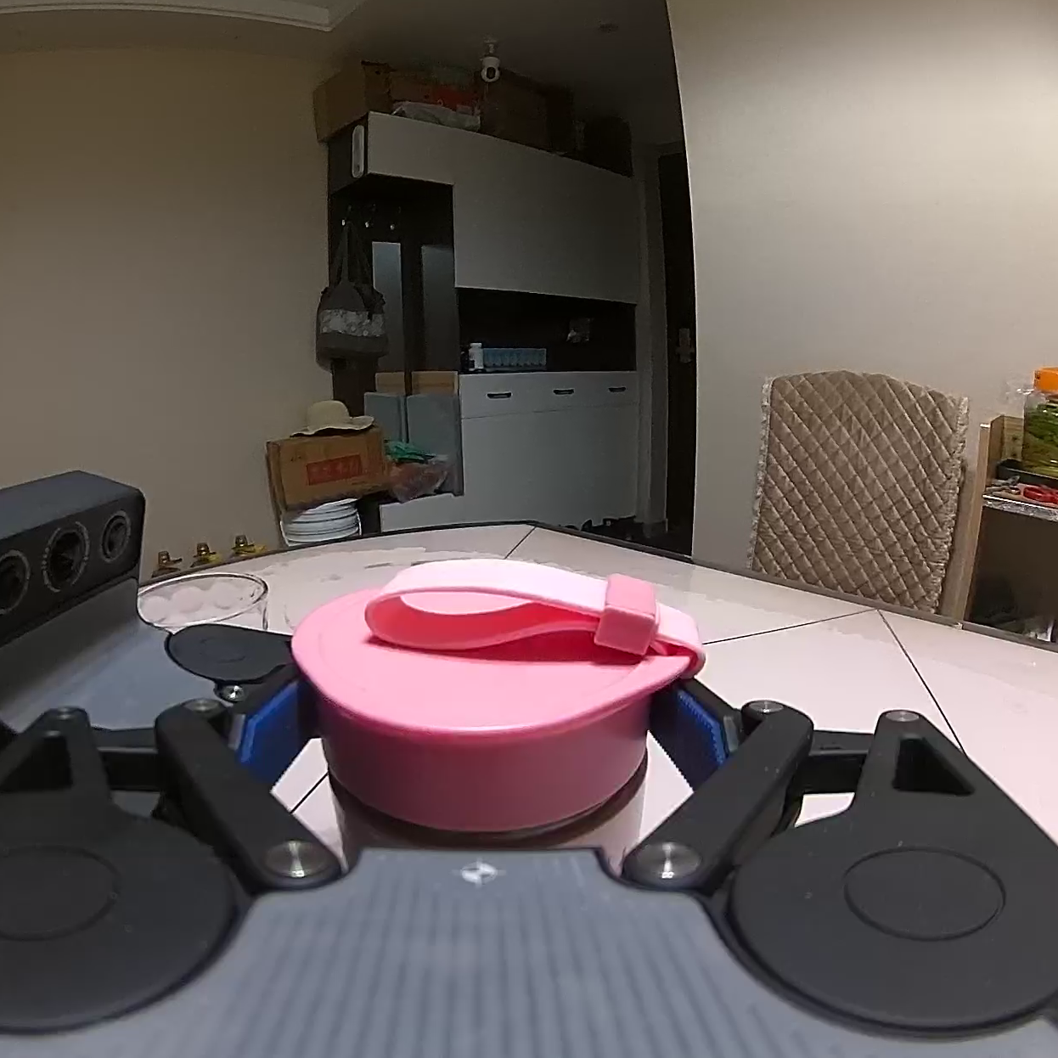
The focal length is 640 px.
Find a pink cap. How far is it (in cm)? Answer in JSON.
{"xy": [487, 744], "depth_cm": 10.3}
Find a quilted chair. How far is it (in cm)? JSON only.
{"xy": [858, 481], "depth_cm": 102.6}
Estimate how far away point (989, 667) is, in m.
0.35
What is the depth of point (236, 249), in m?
2.16
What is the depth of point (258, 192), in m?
2.15
